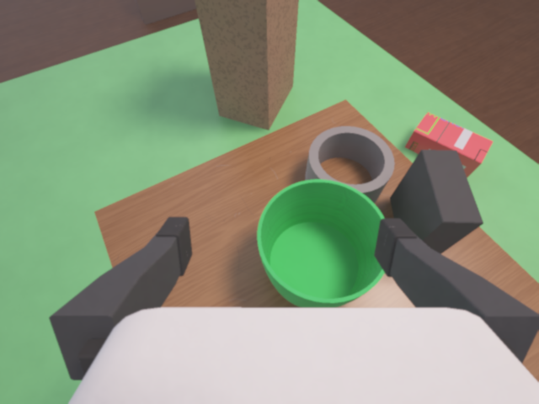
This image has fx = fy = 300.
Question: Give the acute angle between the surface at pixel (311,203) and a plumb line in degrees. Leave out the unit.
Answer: 6

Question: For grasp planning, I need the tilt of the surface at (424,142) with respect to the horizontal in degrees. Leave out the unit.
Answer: 90

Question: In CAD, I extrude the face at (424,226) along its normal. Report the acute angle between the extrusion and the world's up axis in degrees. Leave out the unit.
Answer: 90

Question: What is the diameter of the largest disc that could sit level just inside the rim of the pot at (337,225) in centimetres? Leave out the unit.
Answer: 11

